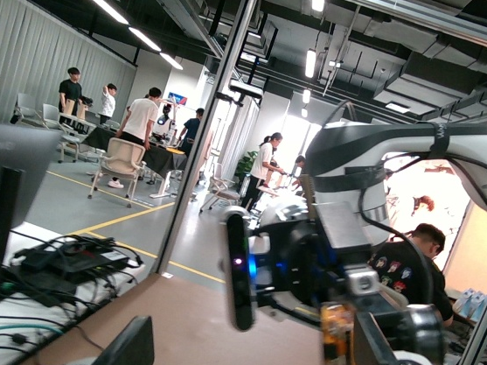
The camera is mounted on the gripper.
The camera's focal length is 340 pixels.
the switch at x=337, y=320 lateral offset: Right 6 cm.
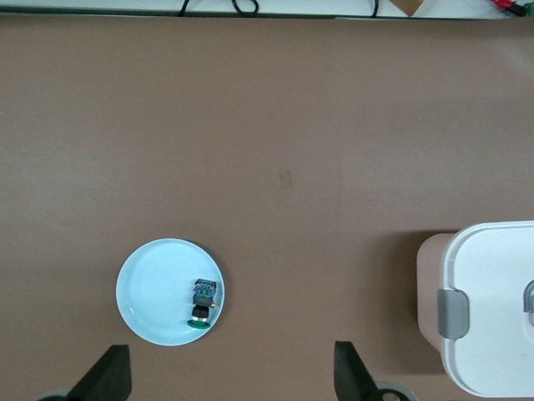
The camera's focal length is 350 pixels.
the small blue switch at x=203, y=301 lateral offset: Left 8 cm.
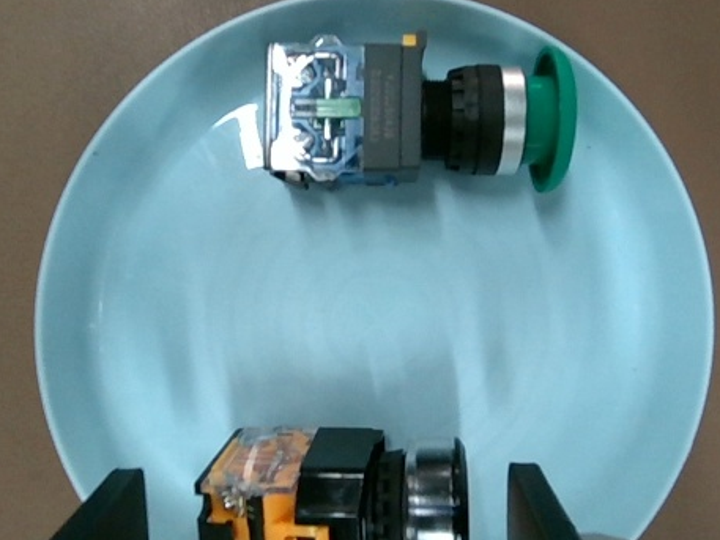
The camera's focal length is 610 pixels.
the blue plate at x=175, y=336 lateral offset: Left 5 cm.
